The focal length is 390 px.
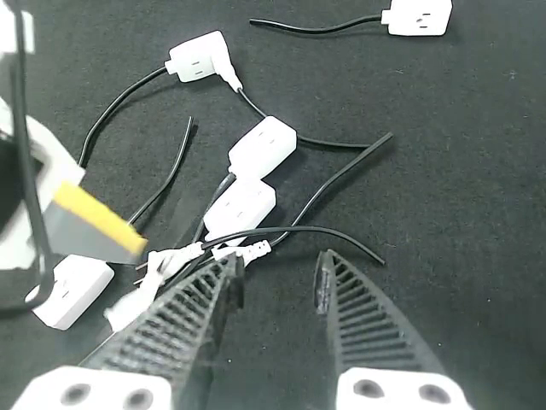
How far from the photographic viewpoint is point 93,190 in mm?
301

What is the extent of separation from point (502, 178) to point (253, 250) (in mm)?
175

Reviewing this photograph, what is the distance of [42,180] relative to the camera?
0.450 ft

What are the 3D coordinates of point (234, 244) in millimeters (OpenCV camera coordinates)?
(-23, 30, 260)

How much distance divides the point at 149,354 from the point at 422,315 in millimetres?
194

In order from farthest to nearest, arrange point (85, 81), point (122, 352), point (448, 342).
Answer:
point (85, 81) > point (448, 342) > point (122, 352)

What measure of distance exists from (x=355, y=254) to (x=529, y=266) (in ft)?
0.341

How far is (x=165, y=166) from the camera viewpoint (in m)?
0.303

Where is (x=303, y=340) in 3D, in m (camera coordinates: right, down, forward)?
(0.021, 0.085, 0.236)

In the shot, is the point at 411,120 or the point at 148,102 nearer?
the point at 411,120

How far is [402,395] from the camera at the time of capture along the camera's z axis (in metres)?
0.072

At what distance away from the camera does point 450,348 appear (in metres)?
0.224

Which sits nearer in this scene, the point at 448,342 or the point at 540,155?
the point at 448,342

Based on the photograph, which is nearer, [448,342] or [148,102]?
[448,342]

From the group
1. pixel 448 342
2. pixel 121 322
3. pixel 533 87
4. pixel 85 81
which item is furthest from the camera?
pixel 85 81

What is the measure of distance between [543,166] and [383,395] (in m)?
0.262

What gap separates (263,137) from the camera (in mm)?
282

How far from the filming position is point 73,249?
0.152 meters

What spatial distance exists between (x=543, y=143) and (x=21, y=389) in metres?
0.384

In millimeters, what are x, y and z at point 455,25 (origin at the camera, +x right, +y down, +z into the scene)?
(158, -146, 327)

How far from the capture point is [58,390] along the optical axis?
71 mm

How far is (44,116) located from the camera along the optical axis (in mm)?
341

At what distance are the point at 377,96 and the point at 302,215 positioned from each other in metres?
0.118
